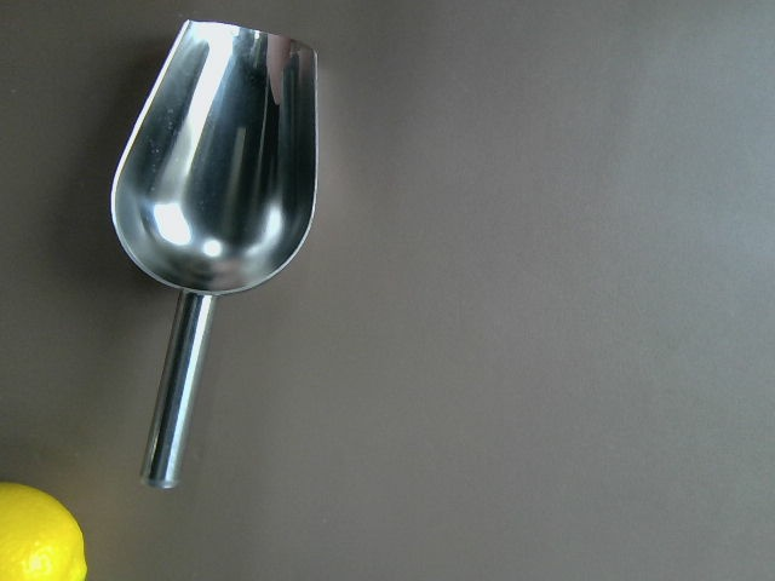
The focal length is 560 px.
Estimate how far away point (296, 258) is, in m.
0.322
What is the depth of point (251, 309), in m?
0.323
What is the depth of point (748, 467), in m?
0.348
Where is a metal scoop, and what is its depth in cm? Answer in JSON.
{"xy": [213, 196], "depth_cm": 30.2}
